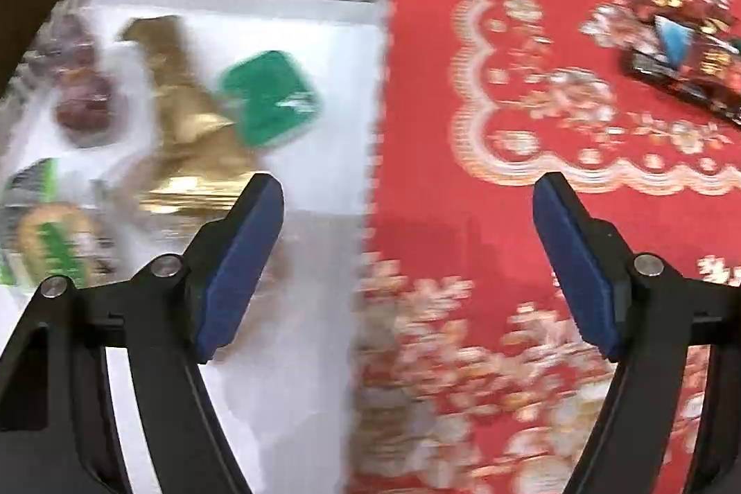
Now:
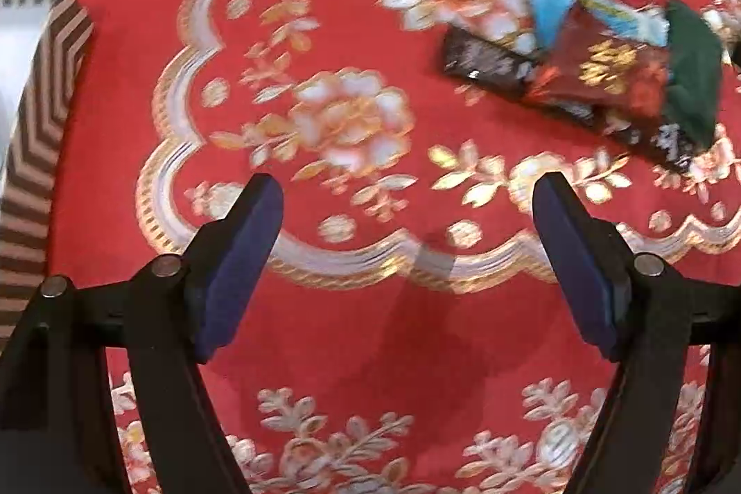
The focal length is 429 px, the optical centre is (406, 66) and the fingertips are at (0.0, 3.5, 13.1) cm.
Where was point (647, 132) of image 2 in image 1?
[736, 111]
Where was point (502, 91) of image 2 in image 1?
[657, 85]
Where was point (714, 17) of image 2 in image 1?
out of view
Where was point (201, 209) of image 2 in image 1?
[502, 146]
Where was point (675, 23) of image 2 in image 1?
out of view
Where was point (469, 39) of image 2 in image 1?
[636, 53]
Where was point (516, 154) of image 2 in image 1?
[670, 120]
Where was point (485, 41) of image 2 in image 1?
[645, 54]
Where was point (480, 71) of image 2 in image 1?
[646, 70]
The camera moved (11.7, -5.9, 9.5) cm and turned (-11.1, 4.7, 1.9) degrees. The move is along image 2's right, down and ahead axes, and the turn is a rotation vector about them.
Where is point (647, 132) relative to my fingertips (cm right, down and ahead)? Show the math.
In image 1: (736, 111)
Lens distortion: significant, but it mostly cancels in the depth
With the camera's turn undone = (736, 111) rotated by (11.1, -4.7, -1.9) degrees = (683, 18)
Parallax in y = 18 - 132 = -114 px
Pixels from centre = 18 - 66 = -48 px
Depth = (focal length · move down - pixels from centre · move ahead) / parallax = (429 · (-5.9) - (-48) · 9.5) / (-114) = (-2531.1 - (-456)) / (-114) = -2075.1 / (-114) = 18.2 cm
Right of the camera ≈ 11.7 cm
Down from the camera ≈ 3.2 cm
From the fingertips = (right, down, depth) - fingertips = (11.7, 3.2, 18.2) - (0.0, 3.5, 13.1) = (11.7, -0.3, 5.1) cm
Between the fingers? no
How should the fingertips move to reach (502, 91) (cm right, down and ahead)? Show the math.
In image 1: (657, 85)
Lens distortion: too large to triangulate
Depth by eye ≈ 18.8 cm
Right of the camera = (x - centre x) · depth / focal length = (502 - 406) · 18.8 / 429 = 4.2 cm
Down from the camera = (y - centre y) · depth / focal length = (91 - 66) · 18.8 / 429 = 1.1 cm
From the fingertips = (right, down, depth) - fingertips = (4.2, 1.1, 18.8) - (0.0, 3.5, 13.1) = (4.2, -2.4, 5.7) cm
Between the fingers? no
